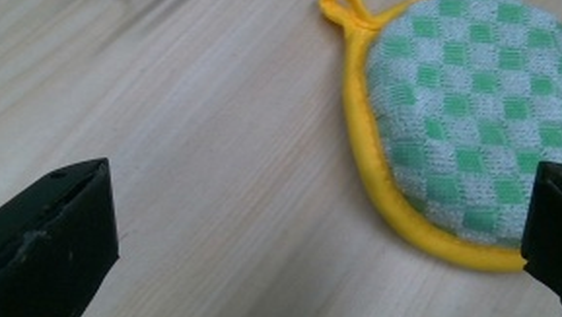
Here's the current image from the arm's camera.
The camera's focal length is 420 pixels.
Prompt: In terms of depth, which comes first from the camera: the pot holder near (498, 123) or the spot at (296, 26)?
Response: pot holder near (498, 123)

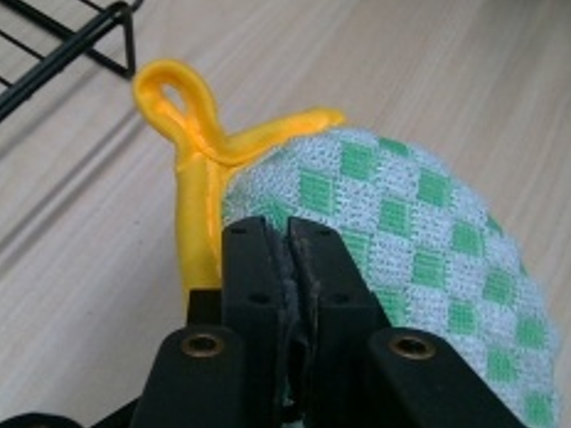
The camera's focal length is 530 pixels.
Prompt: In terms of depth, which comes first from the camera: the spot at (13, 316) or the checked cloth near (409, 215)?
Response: checked cloth near (409, 215)

